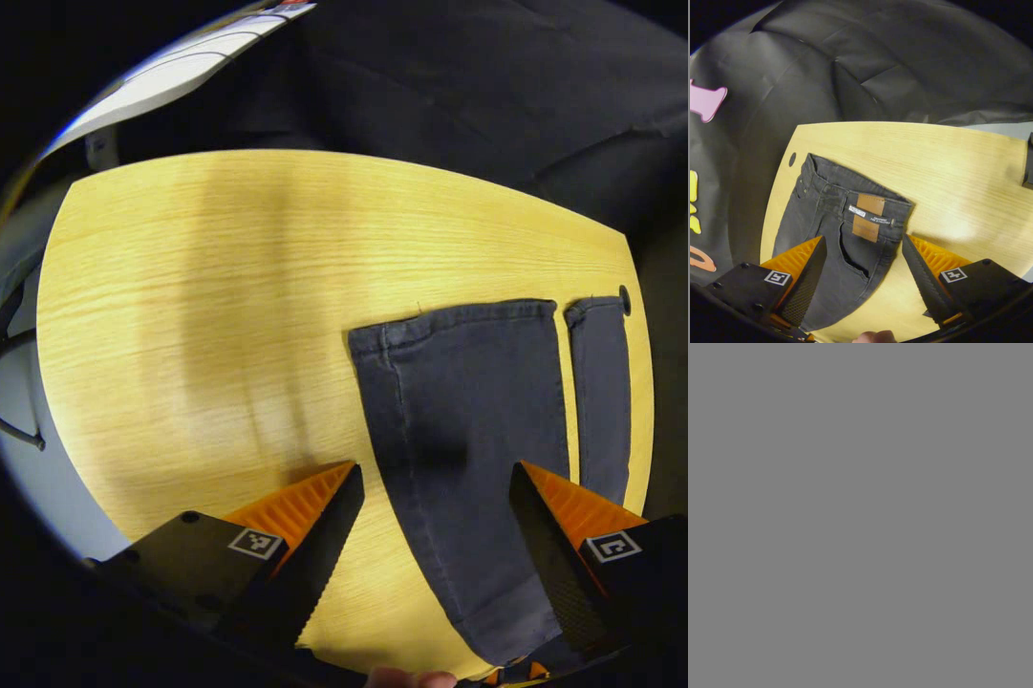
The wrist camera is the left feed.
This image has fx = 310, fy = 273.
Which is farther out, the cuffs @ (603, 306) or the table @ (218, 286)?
the cuffs

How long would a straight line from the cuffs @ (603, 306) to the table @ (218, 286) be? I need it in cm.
36.1 cm

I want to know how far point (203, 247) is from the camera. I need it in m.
0.130 m

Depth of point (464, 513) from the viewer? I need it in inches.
6.3 in

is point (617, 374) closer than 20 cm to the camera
no

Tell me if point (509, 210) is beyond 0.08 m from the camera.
yes

